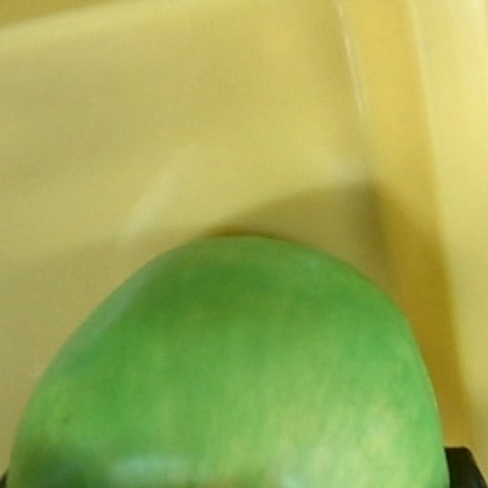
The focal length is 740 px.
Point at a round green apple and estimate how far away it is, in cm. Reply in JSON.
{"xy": [227, 481], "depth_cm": 10.7}
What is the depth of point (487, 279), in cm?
14.3
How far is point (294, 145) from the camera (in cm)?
16.2
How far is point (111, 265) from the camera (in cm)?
17.3
